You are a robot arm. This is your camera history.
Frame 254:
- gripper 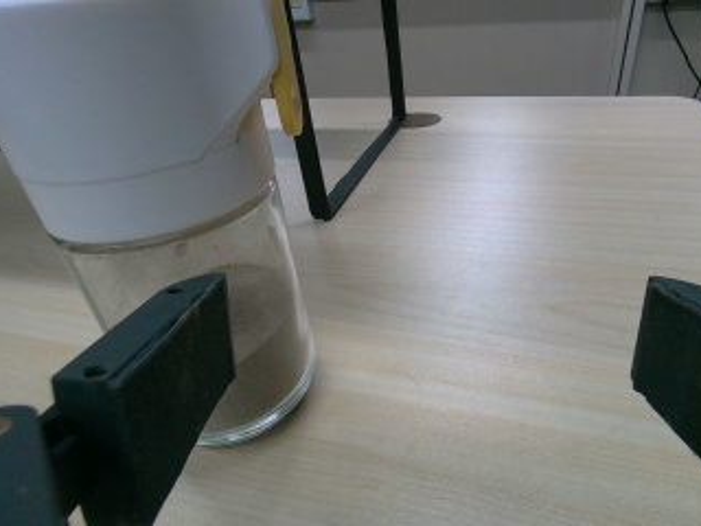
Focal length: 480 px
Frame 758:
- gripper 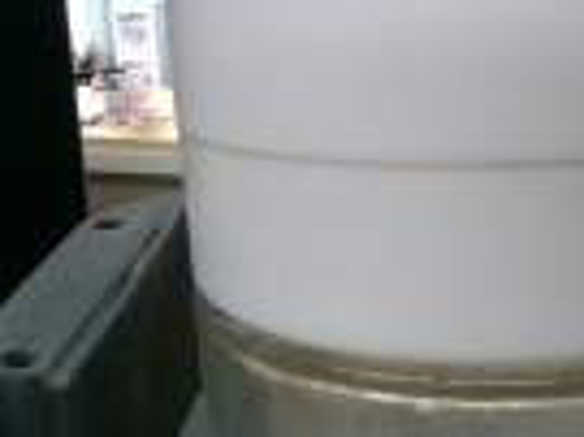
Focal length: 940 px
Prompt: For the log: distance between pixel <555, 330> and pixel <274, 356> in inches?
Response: 0.9 inches.

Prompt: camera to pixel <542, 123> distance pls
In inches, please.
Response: 2.4 inches.

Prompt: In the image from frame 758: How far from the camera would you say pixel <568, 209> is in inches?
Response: 2.4 inches.

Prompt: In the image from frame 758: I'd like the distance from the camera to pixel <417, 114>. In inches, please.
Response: 2.4 inches.

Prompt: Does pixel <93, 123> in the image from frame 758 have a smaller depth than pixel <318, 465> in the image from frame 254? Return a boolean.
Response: False

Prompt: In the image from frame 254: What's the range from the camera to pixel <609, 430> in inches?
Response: 5.2 inches.

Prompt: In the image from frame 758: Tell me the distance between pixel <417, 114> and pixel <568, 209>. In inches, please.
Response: 0.5 inches.

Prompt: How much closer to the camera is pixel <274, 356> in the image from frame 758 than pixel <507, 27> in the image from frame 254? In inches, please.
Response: 46.2 inches.

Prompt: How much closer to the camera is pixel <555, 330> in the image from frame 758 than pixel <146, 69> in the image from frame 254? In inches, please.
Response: 1.0 inches.

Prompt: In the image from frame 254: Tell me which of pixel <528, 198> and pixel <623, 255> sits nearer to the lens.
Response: Pixel <623, 255>.

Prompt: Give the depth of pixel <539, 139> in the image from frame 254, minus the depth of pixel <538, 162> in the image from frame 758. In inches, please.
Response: 10.6 inches.

